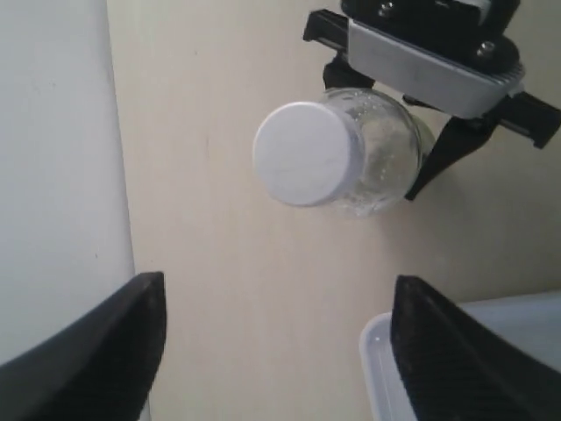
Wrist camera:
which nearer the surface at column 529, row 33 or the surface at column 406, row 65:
The surface at column 406, row 65
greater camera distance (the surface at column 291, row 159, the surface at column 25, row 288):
The surface at column 25, row 288
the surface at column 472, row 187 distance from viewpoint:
33.6 cm
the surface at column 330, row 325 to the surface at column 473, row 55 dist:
27.8 cm
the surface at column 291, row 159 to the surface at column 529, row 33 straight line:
26.3 cm
